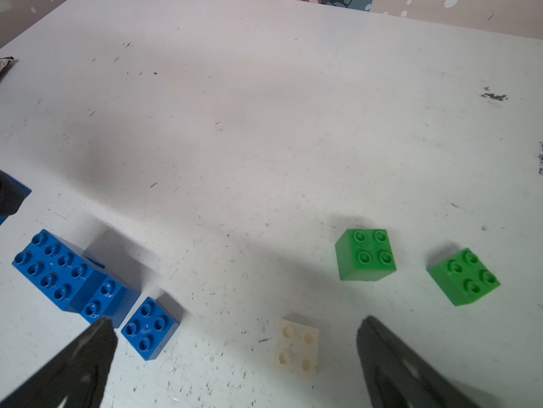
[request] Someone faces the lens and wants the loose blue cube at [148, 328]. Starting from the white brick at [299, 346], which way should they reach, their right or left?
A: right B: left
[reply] A: right
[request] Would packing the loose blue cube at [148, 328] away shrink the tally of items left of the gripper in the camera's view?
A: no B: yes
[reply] B: yes
